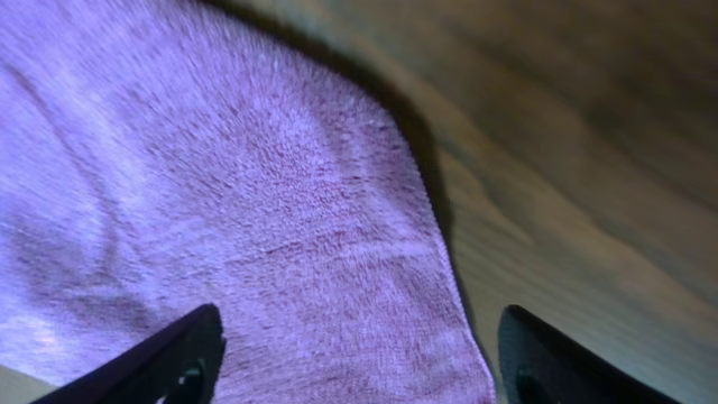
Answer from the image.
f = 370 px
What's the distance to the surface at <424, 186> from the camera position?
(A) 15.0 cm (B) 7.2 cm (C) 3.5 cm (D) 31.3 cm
A
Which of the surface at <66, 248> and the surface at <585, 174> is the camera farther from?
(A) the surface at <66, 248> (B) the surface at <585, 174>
A
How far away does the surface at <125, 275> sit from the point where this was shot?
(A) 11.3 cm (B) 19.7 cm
B
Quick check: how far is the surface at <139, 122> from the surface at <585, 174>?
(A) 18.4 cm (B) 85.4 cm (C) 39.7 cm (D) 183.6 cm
A
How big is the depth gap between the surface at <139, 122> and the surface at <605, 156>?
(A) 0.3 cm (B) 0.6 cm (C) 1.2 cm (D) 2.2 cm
D
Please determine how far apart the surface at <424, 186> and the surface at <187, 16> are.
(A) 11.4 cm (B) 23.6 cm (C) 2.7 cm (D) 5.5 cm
A
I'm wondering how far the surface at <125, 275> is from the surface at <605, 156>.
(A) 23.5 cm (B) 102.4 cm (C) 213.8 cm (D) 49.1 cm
A
